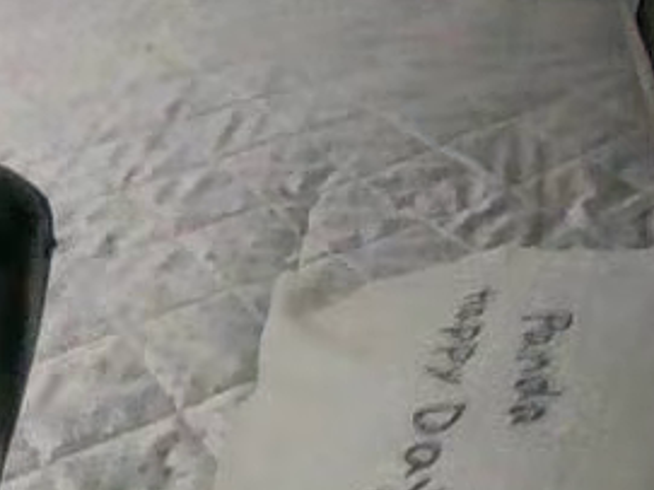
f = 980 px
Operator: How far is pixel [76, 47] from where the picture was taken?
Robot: 114.9 cm
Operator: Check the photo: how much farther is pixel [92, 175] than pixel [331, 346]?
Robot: 36.1 cm
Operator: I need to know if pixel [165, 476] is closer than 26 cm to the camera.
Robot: no
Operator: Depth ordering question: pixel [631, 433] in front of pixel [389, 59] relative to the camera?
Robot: yes
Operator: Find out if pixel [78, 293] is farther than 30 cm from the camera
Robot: yes
